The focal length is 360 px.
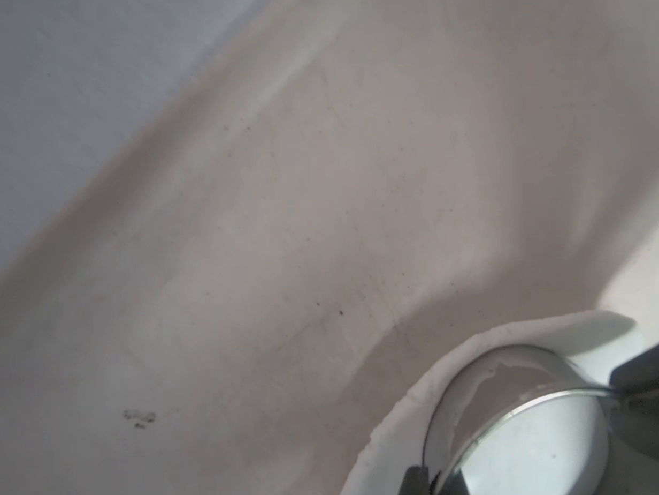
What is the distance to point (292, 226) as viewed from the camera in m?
0.102

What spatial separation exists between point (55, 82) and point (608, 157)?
146mm

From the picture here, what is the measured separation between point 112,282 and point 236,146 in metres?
0.046

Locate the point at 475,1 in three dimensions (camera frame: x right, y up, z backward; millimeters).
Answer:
(39, 60, -90)

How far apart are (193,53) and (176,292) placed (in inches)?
2.25

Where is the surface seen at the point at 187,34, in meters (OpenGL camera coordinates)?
(-0.033, 0.049, -0.099)

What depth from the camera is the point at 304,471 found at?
11.1 cm

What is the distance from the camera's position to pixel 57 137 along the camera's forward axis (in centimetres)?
10.4

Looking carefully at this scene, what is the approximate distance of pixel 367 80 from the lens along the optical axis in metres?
0.095

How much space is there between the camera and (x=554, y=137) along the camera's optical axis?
9.2cm

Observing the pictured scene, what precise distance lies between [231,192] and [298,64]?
35 millimetres

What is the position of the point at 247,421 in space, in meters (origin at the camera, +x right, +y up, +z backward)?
(-0.022, -0.048, -0.110)

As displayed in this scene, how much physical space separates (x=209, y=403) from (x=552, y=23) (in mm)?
137

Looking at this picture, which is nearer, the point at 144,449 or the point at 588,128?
the point at 588,128

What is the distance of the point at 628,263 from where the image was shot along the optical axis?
0.310ft

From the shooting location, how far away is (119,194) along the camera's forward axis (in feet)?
0.340

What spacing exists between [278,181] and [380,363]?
0.184ft

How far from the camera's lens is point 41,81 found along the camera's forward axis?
4.07 inches

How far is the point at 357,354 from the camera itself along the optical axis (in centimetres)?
10.5
